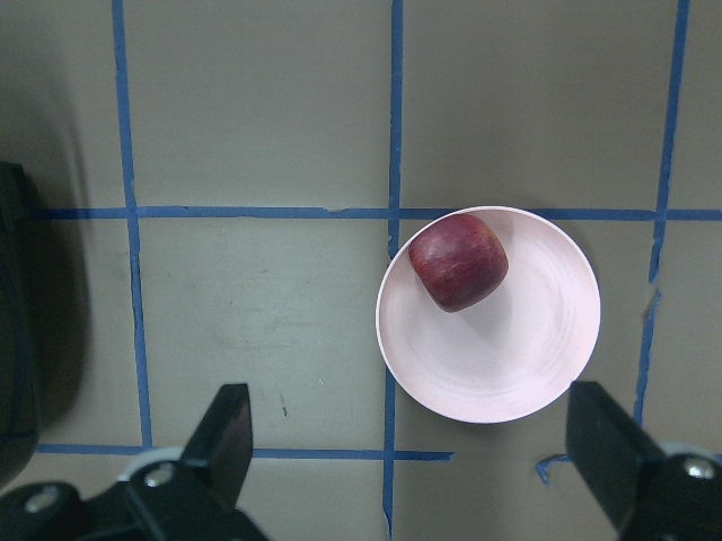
The dark red apple is approximately 6.9 cm in width.
The distance between the camera and the dark red apple comes out to 40.3 cm.
In the real scene, the dark red apple at (458,262) and the wide pink plate at (519,360) are separated by 14.6 cm, point to point.
